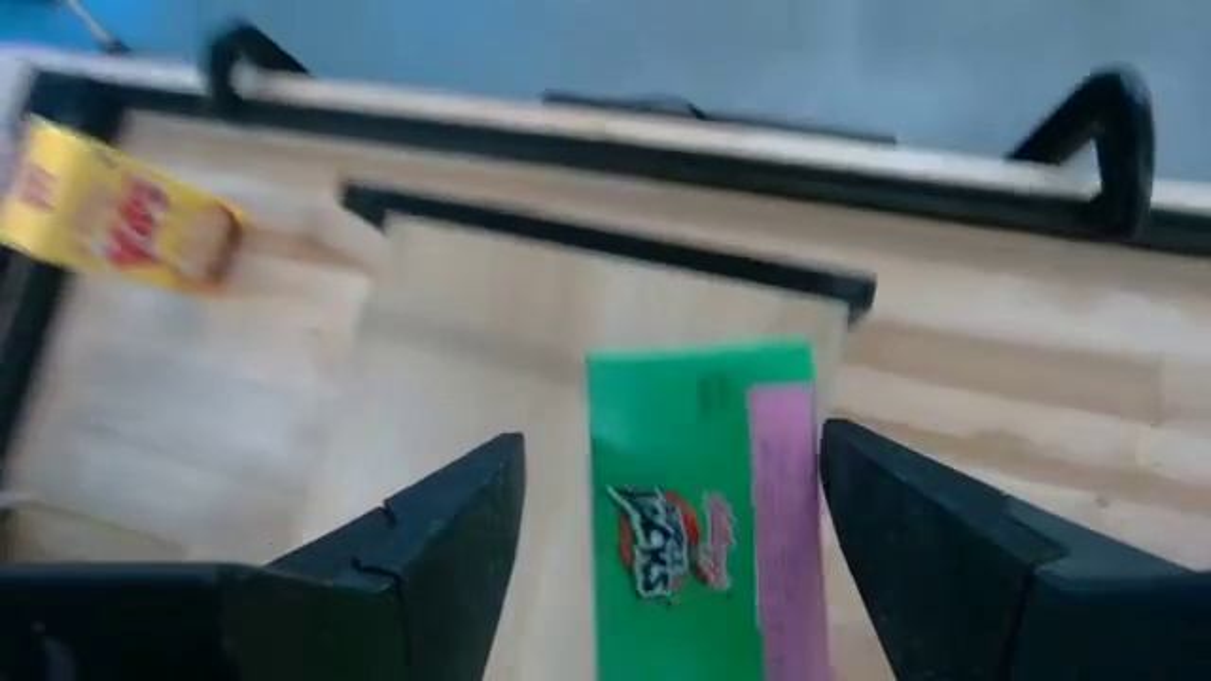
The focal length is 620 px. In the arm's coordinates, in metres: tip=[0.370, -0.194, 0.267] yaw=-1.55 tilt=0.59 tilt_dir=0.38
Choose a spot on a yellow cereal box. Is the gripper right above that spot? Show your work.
Yellow cereal box: at (99, 216)
Where the gripper would land: (674, 446)
Error right in the image ≈ -0.369 m
Error up in the image ≈ 0.139 m
Image right, in the arm's axes = (cos(yaw), sin(yaw)) = (cos(-1.55), sin(-1.55)) = (0.021, -1.000)
Image up, in the arm's axes = (-sin(yaw), cos(yaw)) = (1.000, 0.021)
Move = error right × image right + error up × image up = -0.369 × (0.021, -1.000) + 0.139 × (1.000, 0.021) = (0.131, 0.372) m
Goal = tip + move = (0.370, -0.194) + (0.131, 0.372) = (0.501, 0.178) m
Distance to move = √(0.131² + 0.372²) = 0.394 m
Lined up (within 0.02 m)? 0.394 ≥ 0.02, so no
